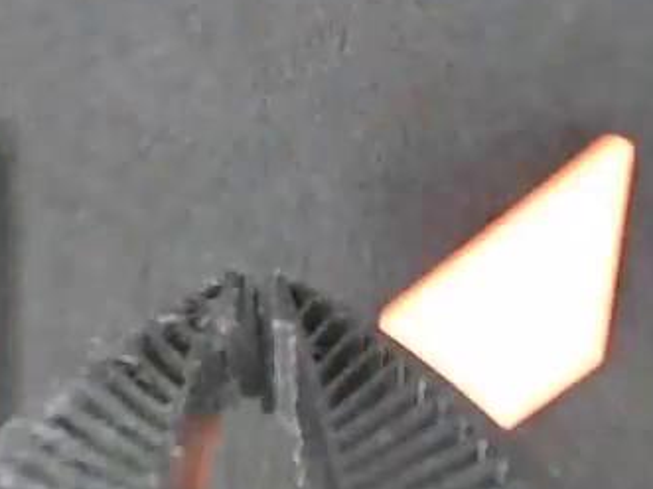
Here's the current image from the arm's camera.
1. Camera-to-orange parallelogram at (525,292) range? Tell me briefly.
Depth: 14.8 cm.
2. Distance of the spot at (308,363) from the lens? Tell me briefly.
10.9 cm, roughly.
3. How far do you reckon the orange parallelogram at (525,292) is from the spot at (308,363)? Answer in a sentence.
The distance is about 5.3 cm.
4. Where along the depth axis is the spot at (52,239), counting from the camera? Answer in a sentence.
The camera is 15.6 cm from the spot at (52,239).
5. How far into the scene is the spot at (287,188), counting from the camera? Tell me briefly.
Roughly 15.2 cm.
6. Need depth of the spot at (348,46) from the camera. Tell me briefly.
Estimated at 14.6 cm.
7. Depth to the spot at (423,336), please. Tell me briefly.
Somewhere near 14.8 cm.
